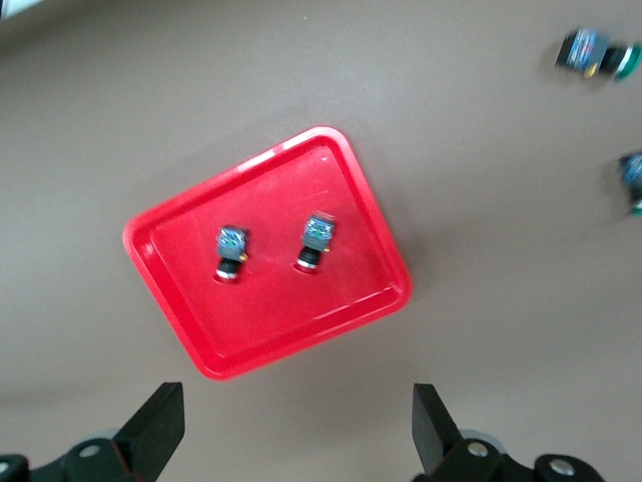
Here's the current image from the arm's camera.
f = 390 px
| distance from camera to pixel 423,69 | 47.9 centimeters |
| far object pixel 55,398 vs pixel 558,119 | pixel 55,398 |
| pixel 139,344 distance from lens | 59.1 centimeters |
